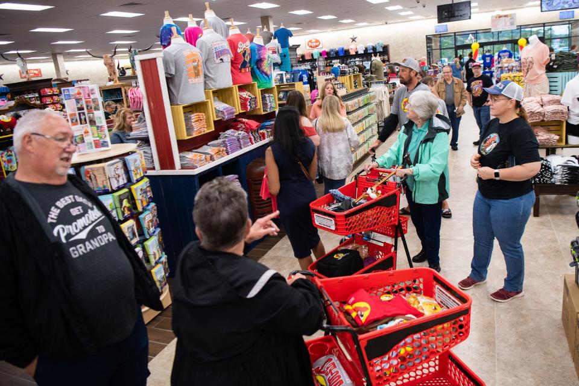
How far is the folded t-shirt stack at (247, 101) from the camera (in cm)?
557.8
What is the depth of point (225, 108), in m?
5.01
